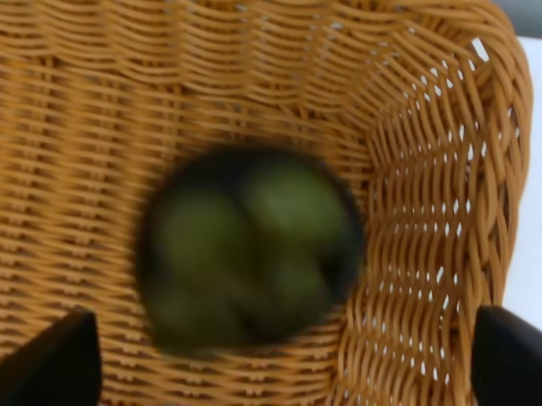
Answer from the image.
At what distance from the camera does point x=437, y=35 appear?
7.2 inches.
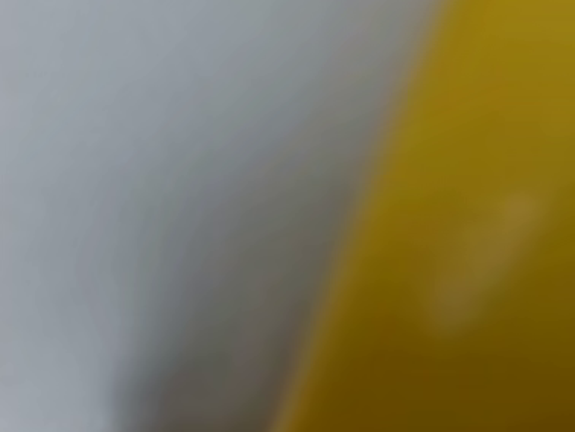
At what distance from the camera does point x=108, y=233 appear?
4.8 inches.
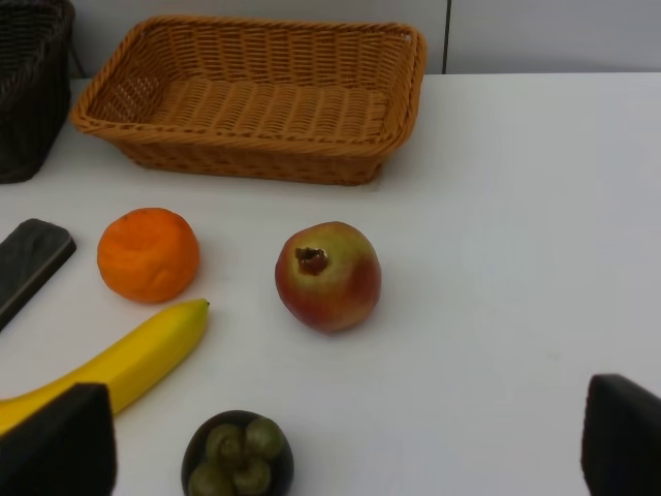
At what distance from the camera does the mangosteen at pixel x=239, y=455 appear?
13.2 inches.
